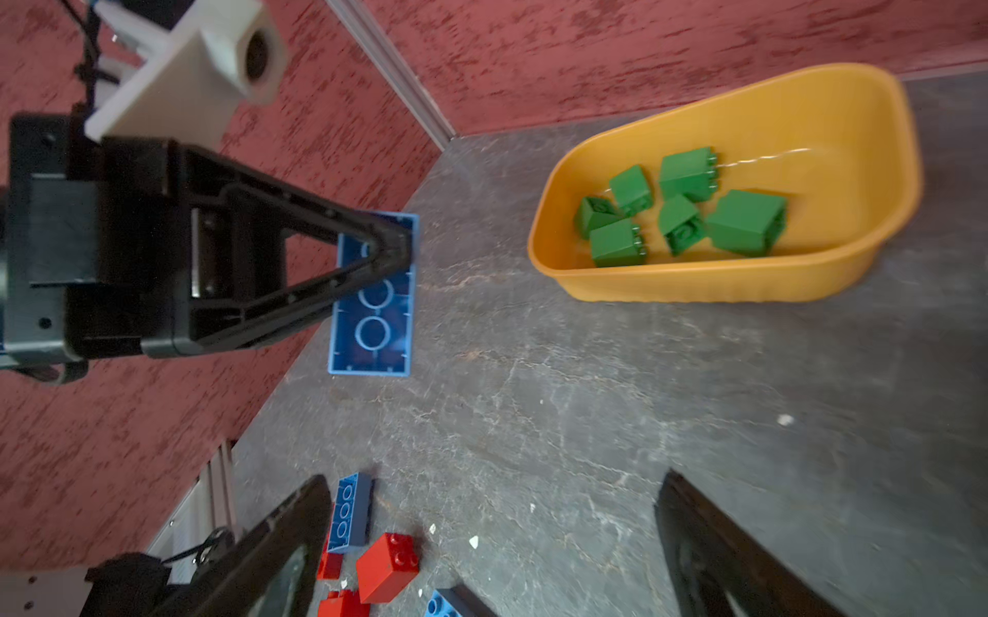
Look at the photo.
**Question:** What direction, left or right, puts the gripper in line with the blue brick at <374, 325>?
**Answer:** left

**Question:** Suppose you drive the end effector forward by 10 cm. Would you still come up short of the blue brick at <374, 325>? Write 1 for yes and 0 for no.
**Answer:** 0

